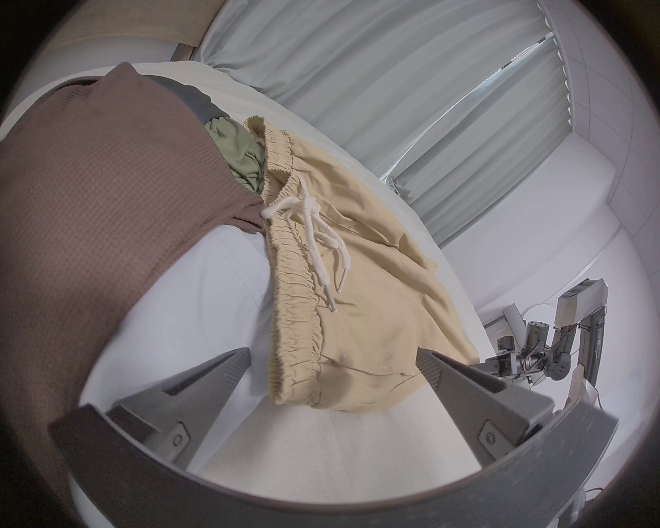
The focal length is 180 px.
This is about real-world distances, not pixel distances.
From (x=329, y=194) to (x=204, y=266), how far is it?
6.39 inches

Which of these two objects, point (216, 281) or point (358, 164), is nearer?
point (216, 281)

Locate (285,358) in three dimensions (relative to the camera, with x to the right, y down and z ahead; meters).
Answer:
(-0.023, 0.048, 0.084)

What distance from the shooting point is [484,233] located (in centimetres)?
169.8

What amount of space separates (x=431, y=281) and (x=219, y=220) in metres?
0.326

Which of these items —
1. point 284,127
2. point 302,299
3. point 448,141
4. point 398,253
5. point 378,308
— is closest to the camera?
point 302,299

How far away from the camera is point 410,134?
98.8 centimetres

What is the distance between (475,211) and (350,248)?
87.52 inches

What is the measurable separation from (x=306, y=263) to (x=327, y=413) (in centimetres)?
10.6

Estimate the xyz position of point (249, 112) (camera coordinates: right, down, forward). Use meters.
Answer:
(-0.193, -0.366, 0.324)

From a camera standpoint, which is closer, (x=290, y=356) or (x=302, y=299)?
(x=290, y=356)

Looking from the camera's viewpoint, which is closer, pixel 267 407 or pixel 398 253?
pixel 267 407

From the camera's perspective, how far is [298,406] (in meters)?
0.090

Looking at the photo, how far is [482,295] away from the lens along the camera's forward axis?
1.767 meters

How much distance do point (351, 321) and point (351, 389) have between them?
0.177ft

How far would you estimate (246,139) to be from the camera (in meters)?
0.154

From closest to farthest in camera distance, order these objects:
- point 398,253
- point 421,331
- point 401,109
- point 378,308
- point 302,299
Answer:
1. point 302,299
2. point 378,308
3. point 421,331
4. point 398,253
5. point 401,109

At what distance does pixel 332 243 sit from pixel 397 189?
145.4 cm

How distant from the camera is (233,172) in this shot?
5.64 inches

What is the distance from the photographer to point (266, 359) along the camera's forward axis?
0.279 ft

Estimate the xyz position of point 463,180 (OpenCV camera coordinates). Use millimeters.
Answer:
(1243, -779, 1316)

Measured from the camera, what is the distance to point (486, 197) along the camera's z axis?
4.844 feet

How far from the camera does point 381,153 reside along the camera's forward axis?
110.4 centimetres
